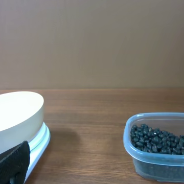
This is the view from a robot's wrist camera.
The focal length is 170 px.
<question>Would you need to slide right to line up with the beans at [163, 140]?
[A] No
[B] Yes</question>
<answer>B</answer>
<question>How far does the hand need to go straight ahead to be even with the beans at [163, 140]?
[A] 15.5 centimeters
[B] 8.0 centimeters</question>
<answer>A</answer>
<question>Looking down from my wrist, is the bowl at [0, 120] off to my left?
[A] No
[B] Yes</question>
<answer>B</answer>
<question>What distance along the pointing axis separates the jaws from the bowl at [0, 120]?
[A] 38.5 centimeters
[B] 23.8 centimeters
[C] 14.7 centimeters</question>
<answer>B</answer>
